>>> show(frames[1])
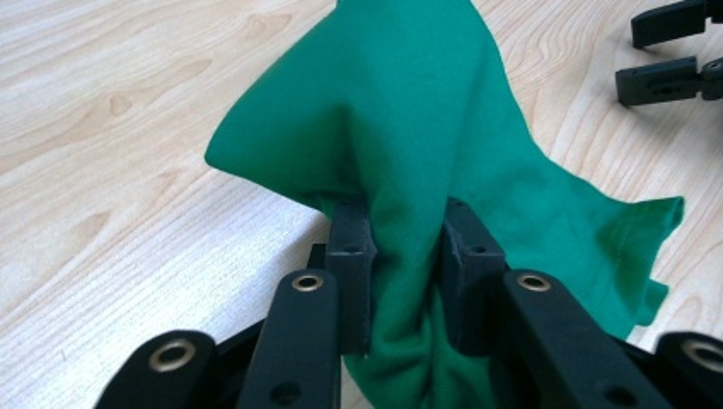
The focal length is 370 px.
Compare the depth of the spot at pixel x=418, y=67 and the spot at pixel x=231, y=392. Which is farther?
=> The spot at pixel x=418, y=67.
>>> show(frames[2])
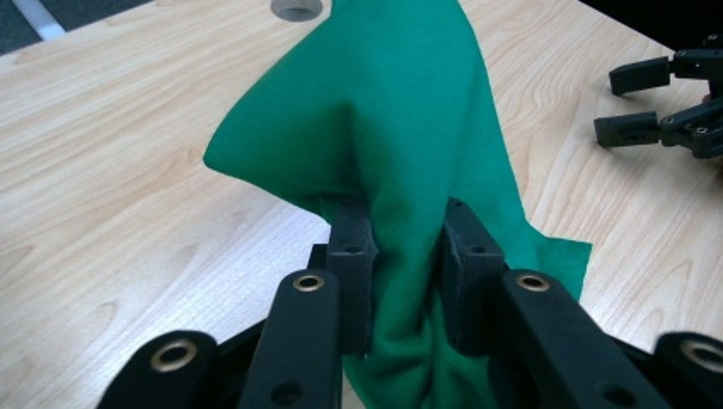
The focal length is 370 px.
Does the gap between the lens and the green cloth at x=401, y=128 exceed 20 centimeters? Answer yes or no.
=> No.
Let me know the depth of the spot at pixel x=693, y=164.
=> 29.1 centimeters.
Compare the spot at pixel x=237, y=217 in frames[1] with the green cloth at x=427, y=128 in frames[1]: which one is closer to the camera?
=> The green cloth at x=427, y=128 in frames[1].
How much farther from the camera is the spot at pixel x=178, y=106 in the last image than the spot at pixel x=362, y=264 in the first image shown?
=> 19.7 centimeters.
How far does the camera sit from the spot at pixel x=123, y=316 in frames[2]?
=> 19.8 centimeters.
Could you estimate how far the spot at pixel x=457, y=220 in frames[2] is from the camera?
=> 9.3 centimeters.
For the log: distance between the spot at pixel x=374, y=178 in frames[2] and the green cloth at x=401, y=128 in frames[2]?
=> 1.4 centimeters.
